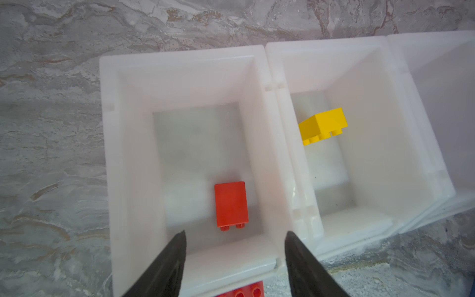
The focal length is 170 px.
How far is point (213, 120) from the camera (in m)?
0.196
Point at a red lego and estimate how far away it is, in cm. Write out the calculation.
Pixel: (230, 193)
Edge pixels: (216, 207), (246, 204)
Size in the image = √((246 - 216)² + (207 - 204)²) = 30 px
Real size ≈ 3.1 cm
Depth = focal length · real size / size in the image = 170 · 3.1 / 30 = 17.6 cm
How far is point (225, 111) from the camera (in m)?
0.200
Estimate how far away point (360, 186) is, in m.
0.196
